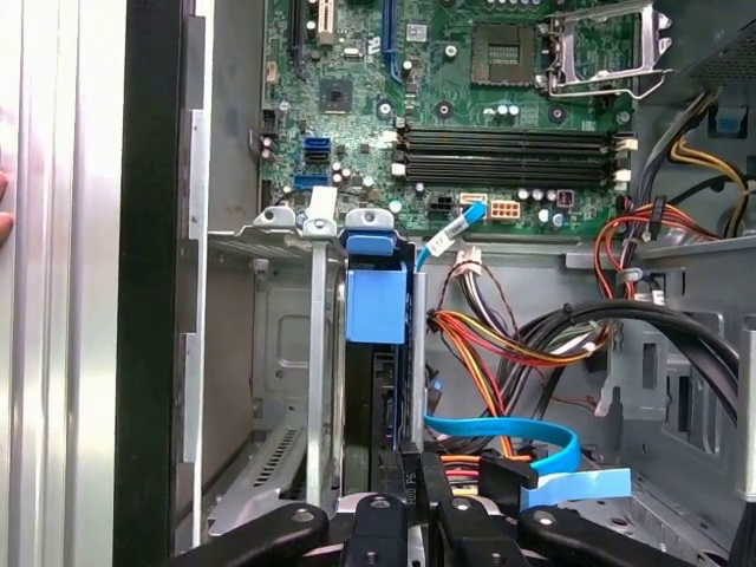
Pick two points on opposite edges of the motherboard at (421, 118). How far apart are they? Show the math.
Physical span ≈ 24.0 cm
Edges: (262, 118), (632, 118)
Span in pixels = 632 − 262 = 370 px
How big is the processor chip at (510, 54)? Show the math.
Physical span ≈ 4.0 cm
Edges: (473, 53), (534, 56)
Span in pixels = √((534 − 473)² + (56 − 53)²) = 61 px
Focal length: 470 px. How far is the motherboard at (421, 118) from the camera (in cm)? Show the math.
Distance = focal length × physical span / span in pixels = 470 × 24.0 / 370 = 30.5 cm
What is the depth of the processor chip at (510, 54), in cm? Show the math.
Distance = focal length × physical span / span in pixels = 470 × 4.0 / 61 = 30.8 cm
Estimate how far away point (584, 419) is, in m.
0.319
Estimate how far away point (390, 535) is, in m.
0.093
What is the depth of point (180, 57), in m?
0.152
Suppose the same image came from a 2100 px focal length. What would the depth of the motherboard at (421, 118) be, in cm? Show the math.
Distance = focal length × physical span / span in pixels = 2100 × 24.0 / 370 = 136.2 cm
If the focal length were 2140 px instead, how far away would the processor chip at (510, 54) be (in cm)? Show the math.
Distance = focal length × physical span / span in pixels = 2140 × 4.0 / 61 = 140.3 cm
